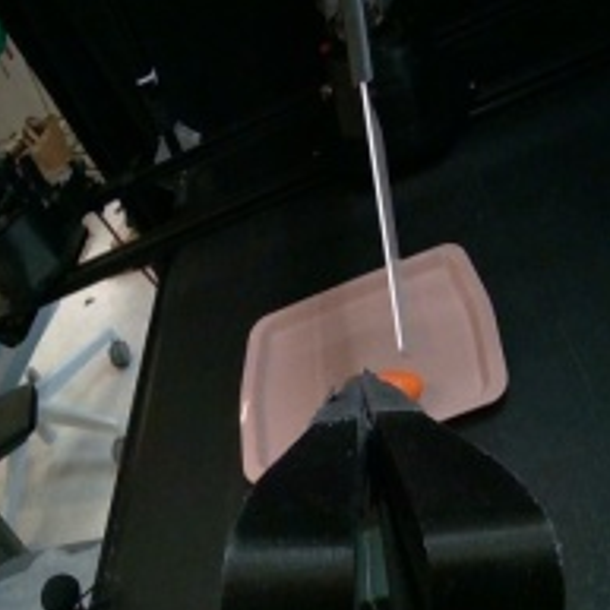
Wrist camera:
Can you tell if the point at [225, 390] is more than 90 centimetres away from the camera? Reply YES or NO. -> NO
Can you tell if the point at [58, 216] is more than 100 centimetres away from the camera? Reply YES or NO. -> NO
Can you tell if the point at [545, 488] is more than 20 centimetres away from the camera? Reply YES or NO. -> YES
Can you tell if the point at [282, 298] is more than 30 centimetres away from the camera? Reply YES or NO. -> YES
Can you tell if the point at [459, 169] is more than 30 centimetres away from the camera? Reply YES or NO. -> YES
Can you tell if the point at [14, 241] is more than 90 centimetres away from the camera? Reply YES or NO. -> NO
